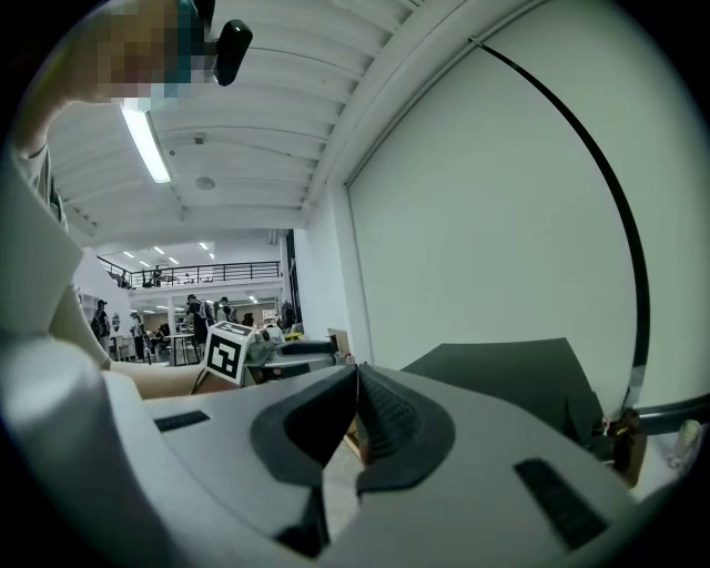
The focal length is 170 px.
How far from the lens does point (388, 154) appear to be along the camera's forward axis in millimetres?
1184

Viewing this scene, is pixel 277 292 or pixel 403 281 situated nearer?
pixel 403 281

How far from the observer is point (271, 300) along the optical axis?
19.518ft

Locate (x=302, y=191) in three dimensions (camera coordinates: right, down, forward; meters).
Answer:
(-0.831, -1.358, 2.221)

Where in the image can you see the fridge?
(521, 384)

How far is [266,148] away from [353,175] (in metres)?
0.99

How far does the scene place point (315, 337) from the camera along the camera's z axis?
270.7 centimetres

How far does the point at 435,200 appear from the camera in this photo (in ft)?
2.95

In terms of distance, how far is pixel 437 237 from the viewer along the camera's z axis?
0.93m

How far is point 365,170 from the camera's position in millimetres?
1482

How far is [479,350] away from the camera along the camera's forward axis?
15.36 inches

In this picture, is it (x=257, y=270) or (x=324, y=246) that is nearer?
(x=324, y=246)

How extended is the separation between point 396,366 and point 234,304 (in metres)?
6.49

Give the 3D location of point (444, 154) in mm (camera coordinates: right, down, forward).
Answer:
(507, -765, 787)

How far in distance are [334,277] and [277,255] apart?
18.970 ft

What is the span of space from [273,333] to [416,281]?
94.98 inches

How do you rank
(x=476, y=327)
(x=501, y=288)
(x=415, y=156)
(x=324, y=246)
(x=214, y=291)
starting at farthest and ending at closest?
1. (x=214, y=291)
2. (x=324, y=246)
3. (x=415, y=156)
4. (x=476, y=327)
5. (x=501, y=288)

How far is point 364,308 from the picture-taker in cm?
160.5
